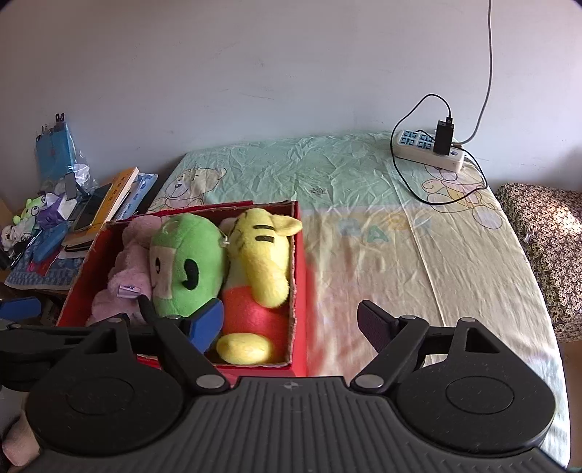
ok so the surface at (181,164) and the surface at (282,20), which one is further away from the camera in this shot -> The surface at (181,164)
ok so the surface at (419,327) and the surface at (455,249), which one is further away from the camera in this shot -> The surface at (455,249)
ok so the surface at (77,145) and the surface at (256,215), which one is further away from the camera in this shot -> The surface at (77,145)
what depth is the surface at (252,270) at
Round it. -> Roughly 22 cm
I'd like to know the distance between the surface at (77,145) and the surface at (419,327). Round it. -> Roughly 108 cm
Find the real distance, not the image one, between the surface at (455,249) and the surface at (282,20). Round it. -> Roughly 59 cm
